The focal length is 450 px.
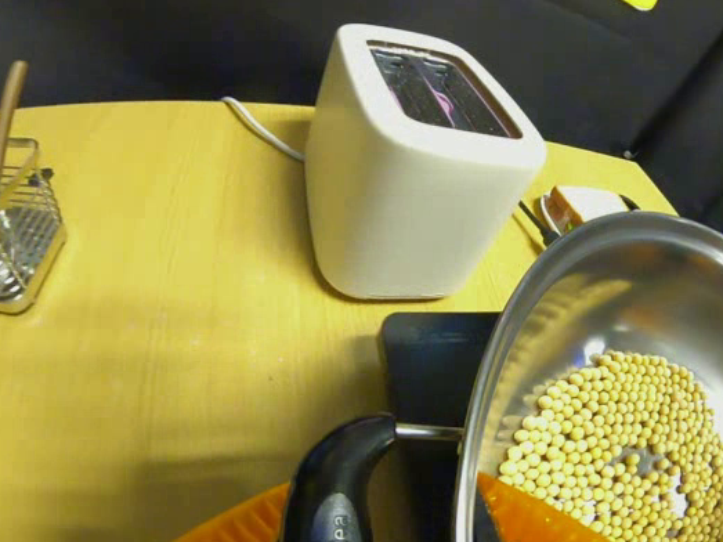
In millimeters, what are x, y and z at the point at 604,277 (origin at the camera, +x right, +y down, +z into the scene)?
(113, 3, 183)

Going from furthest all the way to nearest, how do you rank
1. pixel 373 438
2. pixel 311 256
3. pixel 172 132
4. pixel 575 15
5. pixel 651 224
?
pixel 575 15
pixel 172 132
pixel 311 256
pixel 651 224
pixel 373 438

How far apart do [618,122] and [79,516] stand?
101.9 cm

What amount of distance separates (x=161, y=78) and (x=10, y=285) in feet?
1.295

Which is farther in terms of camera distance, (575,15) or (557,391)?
(575,15)

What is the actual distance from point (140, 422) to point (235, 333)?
0.320 ft

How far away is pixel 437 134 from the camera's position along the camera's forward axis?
0.733 feet

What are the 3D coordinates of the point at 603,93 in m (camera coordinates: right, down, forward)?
(0.446, -0.383, 0.677)

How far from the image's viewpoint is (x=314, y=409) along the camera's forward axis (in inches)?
10.81

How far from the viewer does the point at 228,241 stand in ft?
1.161

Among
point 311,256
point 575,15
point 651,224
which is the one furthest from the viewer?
point 575,15

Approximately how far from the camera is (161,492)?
0.694ft

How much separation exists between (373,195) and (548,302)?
0.127 meters

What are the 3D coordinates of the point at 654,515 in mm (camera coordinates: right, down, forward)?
(137, 131, 144)

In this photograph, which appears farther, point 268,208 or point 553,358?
point 268,208

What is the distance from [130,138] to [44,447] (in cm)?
36.0

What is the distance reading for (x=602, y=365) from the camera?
19.7 cm

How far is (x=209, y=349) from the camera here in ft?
0.935

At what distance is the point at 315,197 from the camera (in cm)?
34.3

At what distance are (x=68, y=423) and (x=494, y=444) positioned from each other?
0.821 feet

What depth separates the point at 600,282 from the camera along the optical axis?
185mm

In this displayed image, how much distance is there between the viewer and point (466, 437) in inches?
4.01
